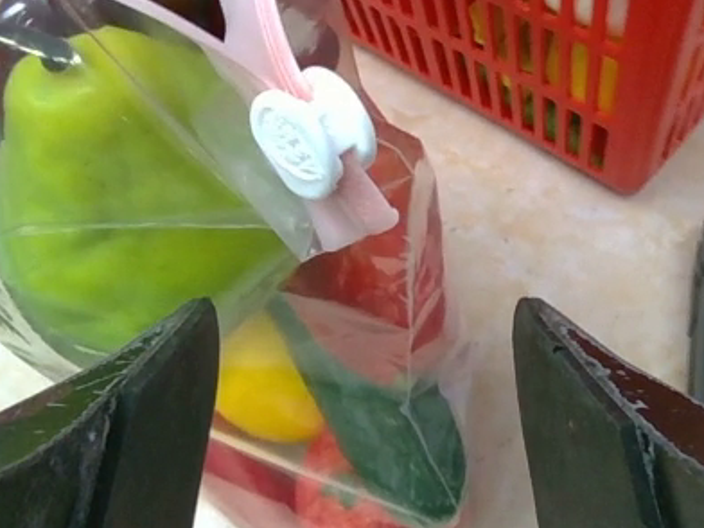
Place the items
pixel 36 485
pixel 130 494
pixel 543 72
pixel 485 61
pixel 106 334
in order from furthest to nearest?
pixel 485 61 → pixel 543 72 → pixel 106 334 → pixel 130 494 → pixel 36 485

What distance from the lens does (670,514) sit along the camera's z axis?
72 millimetres

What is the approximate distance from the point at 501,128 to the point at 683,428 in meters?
0.37

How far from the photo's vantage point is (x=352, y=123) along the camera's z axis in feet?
0.39

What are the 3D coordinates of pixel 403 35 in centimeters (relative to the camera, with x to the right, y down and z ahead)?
(3.0, -13.1, 43.6)

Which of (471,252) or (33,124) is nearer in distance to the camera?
(33,124)

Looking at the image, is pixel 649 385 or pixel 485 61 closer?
pixel 649 385

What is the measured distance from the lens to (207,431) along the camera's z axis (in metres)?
0.14

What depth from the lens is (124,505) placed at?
9.5 centimetres

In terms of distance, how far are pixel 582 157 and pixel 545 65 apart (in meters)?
0.06

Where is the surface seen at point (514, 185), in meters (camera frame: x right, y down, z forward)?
(0.089, -0.043, 0.418)

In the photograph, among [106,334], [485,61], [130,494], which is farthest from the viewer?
[485,61]

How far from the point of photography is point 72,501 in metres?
0.08

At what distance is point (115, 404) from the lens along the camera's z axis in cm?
9.6

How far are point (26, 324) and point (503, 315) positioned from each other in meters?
0.25

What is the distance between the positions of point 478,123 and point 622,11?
0.542ft

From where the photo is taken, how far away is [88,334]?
184 mm

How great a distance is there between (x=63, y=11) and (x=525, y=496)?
27.8 cm

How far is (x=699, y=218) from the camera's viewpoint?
15.19 inches

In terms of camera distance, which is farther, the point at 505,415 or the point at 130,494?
the point at 505,415

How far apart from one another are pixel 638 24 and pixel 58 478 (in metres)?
0.27

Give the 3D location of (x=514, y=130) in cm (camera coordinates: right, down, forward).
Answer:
(9.0, -7.4, 42.1)

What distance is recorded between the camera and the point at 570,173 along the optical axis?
0.41m
